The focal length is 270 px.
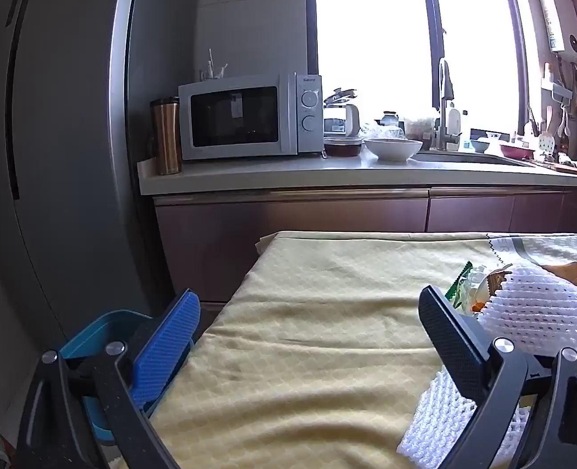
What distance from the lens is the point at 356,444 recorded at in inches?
5.59

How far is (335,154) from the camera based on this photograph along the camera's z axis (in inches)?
32.37

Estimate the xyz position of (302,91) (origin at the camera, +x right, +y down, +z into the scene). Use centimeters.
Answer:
(3.6, -41.3, 72.0)

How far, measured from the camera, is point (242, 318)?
277 millimetres

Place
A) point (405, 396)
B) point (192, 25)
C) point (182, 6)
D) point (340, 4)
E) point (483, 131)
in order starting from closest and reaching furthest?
point (405, 396) → point (182, 6) → point (192, 25) → point (340, 4) → point (483, 131)

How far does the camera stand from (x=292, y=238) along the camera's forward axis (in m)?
0.459

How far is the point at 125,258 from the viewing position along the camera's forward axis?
1.981 feet

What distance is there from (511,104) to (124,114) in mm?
1926

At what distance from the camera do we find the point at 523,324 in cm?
15.1

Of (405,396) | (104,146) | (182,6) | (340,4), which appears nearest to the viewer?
(405,396)

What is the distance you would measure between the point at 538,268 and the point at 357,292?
20.4 cm

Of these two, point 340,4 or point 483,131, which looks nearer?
point 340,4

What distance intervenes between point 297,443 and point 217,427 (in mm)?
58

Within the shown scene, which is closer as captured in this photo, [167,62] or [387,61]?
[167,62]

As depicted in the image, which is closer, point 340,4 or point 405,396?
point 405,396

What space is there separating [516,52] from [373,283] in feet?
6.185

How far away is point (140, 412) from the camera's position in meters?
0.048

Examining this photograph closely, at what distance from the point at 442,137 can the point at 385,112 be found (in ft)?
0.928

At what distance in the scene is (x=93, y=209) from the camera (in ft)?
1.815

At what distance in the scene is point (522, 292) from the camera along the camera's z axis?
0.167m

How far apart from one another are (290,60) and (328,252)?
3.140 ft

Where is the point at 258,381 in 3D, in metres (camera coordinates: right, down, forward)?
(-0.026, 0.122, 0.203)

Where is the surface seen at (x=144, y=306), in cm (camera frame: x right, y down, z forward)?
(-39.8, 20.4, 66.1)
